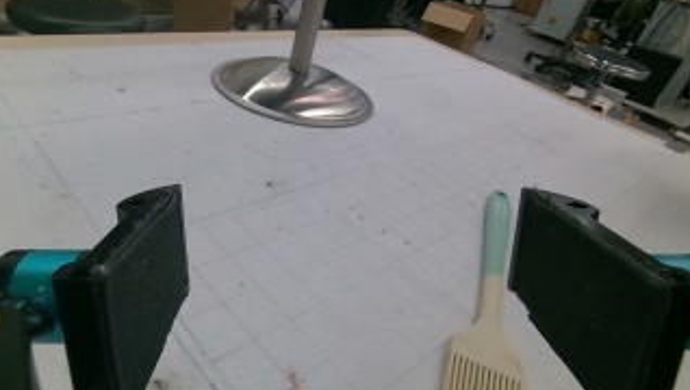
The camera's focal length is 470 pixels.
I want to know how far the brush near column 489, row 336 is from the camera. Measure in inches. Roughly 9.0 inches.
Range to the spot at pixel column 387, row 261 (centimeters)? 25.8 centimeters or so.
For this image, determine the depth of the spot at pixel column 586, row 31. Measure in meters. The camera is 3.819 meters from the spot at pixel column 586, row 31.
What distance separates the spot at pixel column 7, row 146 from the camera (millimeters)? 254 millimeters.
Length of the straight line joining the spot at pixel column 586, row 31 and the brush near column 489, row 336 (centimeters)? ~423.7 centimeters
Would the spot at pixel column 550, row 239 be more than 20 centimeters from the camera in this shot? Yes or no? No
